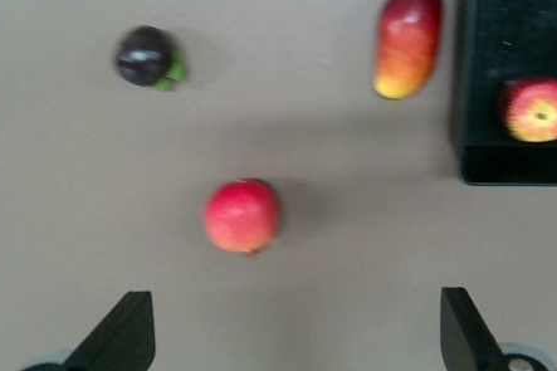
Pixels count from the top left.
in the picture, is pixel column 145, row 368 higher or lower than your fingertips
lower
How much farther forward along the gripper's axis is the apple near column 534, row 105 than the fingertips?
311 millimeters
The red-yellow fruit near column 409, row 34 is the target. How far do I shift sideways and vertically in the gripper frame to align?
85 millimeters to the right; 113 millimeters up
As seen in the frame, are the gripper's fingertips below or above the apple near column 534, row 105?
below
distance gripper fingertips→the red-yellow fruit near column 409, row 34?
344 millimeters
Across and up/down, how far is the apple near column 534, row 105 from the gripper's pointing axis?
207 millimeters to the right; 46 millimeters up
